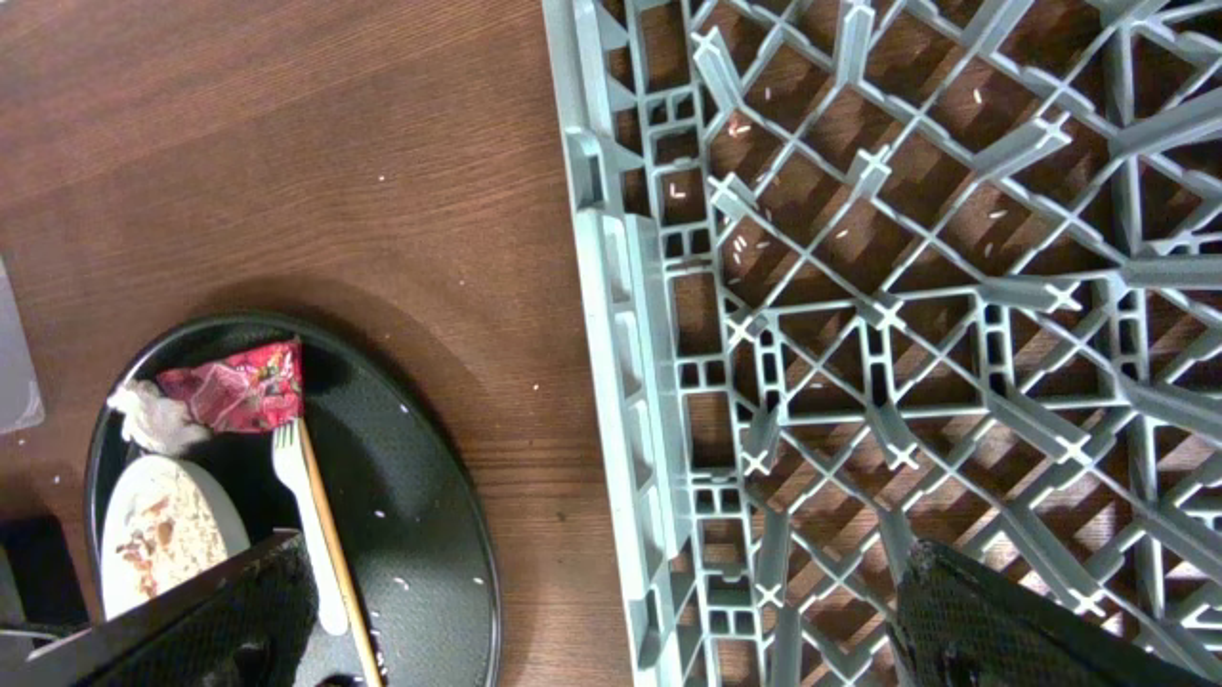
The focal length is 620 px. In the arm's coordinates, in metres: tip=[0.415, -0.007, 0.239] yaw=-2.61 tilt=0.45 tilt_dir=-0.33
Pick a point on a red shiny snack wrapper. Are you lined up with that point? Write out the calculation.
Red shiny snack wrapper: at (239, 392)
Spot straight below the gripper: (746, 372)
Offset right in the picture ≈ -0.331 m
Offset up in the picture ≈ -0.029 m
Picture right, in the arm's axes = (cos(yaw), sin(yaw)) = (cos(-2.61), sin(-2.61)) = (-0.862, -0.507)
Picture up, in the arm's axes = (-sin(yaw), cos(yaw)) = (0.507, -0.862)
Move = offset right × picture right + offset up × picture up = -0.331 × (-0.862, -0.507) + (-0.029) × (0.507, -0.862) = (0.271, 0.193) m
New position = tip + move = (0.415, -0.007) + (0.271, 0.193) = (0.686, 0.186) m
Length of the move = √(0.271² + 0.193²) = 0.333 m
Lined up (within 0.02 m)? 0.333 ≥ 0.02, so no
